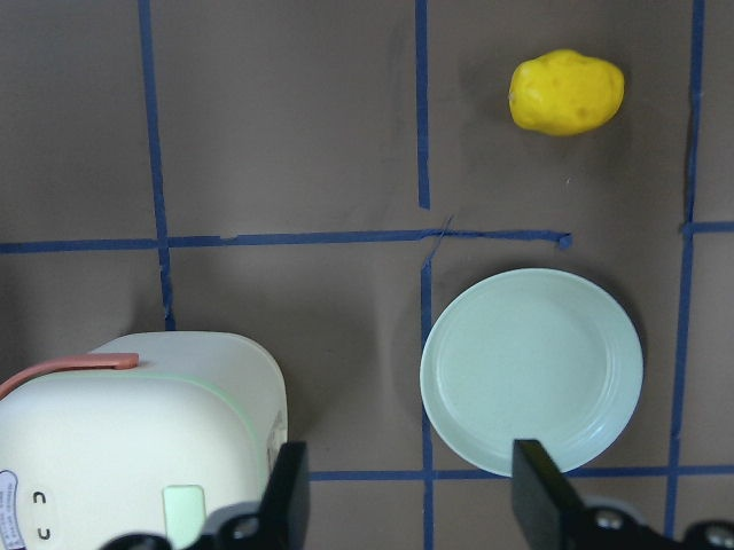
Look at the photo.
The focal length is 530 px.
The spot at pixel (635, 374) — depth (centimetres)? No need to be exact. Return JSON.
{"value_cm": 49}
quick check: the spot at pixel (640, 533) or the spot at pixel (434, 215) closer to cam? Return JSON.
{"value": "spot at pixel (640, 533)"}
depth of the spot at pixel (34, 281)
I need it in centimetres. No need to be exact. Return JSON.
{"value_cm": 51}
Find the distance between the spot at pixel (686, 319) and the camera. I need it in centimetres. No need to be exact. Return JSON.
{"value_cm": 50}
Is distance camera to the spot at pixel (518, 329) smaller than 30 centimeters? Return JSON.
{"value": false}
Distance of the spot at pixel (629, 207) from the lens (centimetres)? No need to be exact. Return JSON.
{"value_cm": 48}
